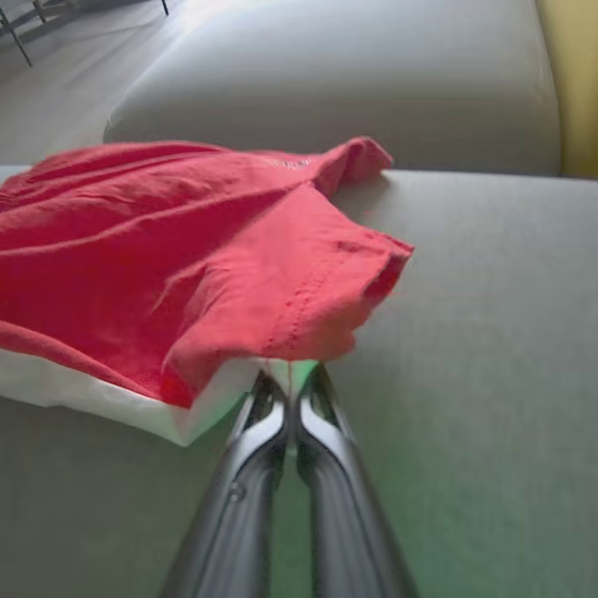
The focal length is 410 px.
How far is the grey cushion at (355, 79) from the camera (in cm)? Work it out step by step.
Actual span ≈ 50.9 cm
Endpoints: (148, 70), (554, 88)
Span in the image = √((554 - 148)² + (88 - 70)²) = 406 px
Distance from the camera = focal length × actual span / span in the image = 410 × 50.9 / 406 = 51.4 cm
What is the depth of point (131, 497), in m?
0.170
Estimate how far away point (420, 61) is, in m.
0.447
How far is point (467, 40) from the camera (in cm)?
46.8
